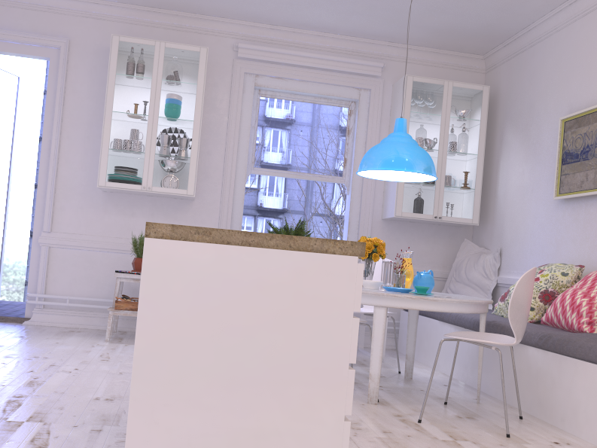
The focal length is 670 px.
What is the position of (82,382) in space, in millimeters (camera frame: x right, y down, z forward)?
(-1180, 867, 3619)

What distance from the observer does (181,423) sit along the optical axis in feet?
6.26

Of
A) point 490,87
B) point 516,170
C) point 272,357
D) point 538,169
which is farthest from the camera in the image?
point 490,87

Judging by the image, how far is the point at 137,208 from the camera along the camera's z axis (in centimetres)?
607

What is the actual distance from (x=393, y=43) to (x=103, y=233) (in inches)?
128

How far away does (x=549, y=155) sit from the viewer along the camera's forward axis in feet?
17.5

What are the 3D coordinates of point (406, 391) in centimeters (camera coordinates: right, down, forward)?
(69, 106, 420)

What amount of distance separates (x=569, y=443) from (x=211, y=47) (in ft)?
15.1

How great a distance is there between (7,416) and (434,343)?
345 centimetres

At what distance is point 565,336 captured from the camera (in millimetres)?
3613

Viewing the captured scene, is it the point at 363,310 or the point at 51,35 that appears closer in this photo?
the point at 363,310

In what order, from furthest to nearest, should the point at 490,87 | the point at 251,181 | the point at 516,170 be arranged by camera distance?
the point at 251,181 > the point at 490,87 > the point at 516,170

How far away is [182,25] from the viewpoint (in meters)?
6.19

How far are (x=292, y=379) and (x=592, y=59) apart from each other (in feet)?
13.1

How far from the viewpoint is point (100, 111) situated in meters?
6.05

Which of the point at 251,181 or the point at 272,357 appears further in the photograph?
the point at 251,181

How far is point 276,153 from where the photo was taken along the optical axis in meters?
6.46

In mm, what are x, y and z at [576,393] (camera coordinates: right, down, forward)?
(1427, 870, 3411)

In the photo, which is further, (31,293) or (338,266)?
(31,293)

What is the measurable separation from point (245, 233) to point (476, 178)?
465 centimetres

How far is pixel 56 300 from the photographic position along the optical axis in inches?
233

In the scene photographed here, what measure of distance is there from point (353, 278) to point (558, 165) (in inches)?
142

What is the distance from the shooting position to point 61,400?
3173mm
